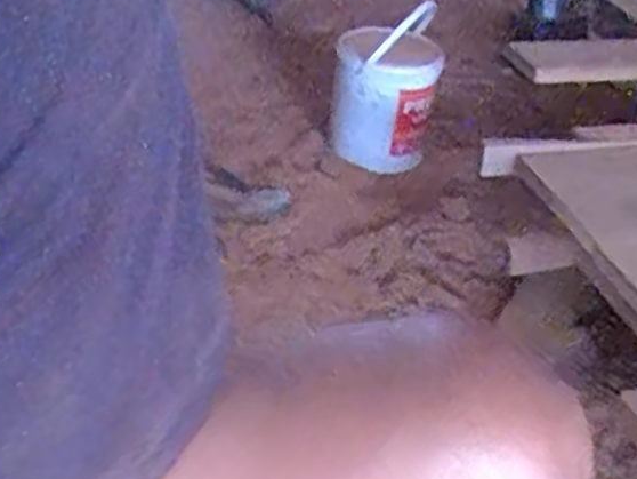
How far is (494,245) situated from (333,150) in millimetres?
346

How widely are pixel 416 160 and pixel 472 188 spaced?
4.26 inches

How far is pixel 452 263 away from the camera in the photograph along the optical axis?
3.957 ft

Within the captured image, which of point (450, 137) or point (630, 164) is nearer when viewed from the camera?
point (630, 164)

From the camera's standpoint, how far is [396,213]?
129.9 centimetres

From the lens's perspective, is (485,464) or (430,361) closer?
(485,464)

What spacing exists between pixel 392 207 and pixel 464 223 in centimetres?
12.3

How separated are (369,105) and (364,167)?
108 millimetres

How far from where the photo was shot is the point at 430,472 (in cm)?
32.0

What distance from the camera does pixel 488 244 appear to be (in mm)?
1197

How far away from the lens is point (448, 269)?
1.200 m

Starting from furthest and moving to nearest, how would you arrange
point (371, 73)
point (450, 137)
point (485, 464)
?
point (450, 137), point (371, 73), point (485, 464)

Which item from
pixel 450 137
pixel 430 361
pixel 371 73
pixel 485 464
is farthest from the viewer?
pixel 450 137

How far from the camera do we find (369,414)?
340 millimetres

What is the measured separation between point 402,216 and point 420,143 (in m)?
0.155

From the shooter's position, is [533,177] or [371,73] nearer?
[533,177]

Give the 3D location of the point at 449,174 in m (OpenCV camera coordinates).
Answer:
(0.208, -0.103, 1.392)

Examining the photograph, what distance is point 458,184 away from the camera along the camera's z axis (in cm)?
133.5

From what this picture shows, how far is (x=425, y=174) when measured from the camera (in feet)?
4.525

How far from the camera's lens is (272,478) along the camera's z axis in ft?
1.136

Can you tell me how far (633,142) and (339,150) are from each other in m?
0.478

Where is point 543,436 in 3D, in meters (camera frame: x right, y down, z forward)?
(0.085, 0.074, 0.332)

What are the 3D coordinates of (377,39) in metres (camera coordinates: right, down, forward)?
(0.086, -0.294, 1.285)
